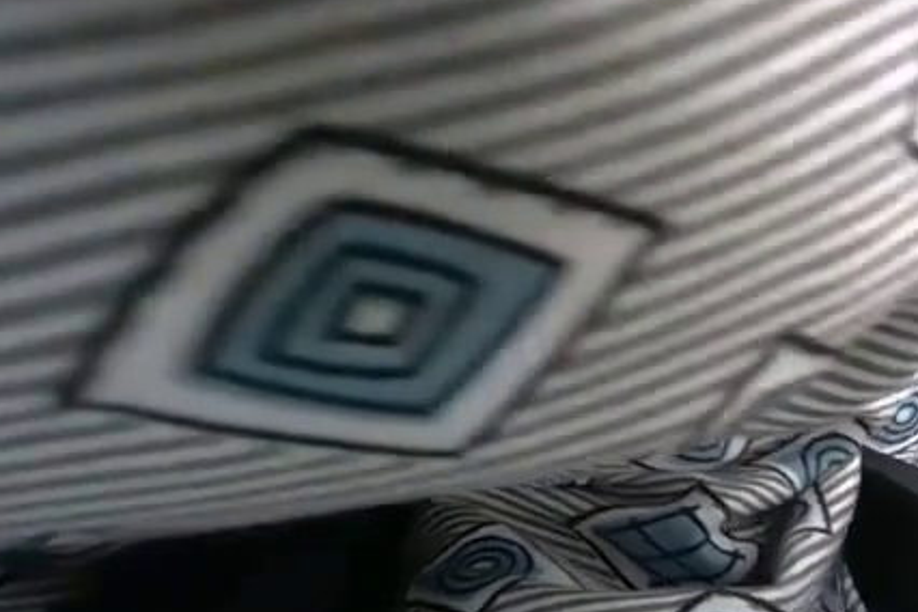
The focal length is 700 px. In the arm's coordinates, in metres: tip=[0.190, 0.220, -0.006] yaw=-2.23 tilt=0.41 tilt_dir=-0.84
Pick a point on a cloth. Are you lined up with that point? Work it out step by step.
Cloth: at (531, 240)
Going straight down, the gripper lands at: (622, 468)
Gap right in the image ≈ -0.017 m
Gap up in the image ≈ 0.021 m
Image right, in the arm's axes = (cos(yaw), sin(yaw)) = (cos(-2.23), sin(-2.23)) = (-0.612, -0.790)
Image up, in the arm's axes = (-sin(yaw), cos(yaw)) = (0.790, -0.612)
Move = gap right * image right + gap up * image up = -0.017 * (-0.612, -0.790) + 0.021 * (0.790, -0.612) = (0.027, 0.001) m
New position = tip + move = (0.190, 0.220) + (0.027, 0.001) = (0.217, 0.221) m
Distance to move = sqrt(0.027^2 + 0.001^2) = 0.027 m
Lined up (within 0.02 m)? 0.027 >= 0.02, so no
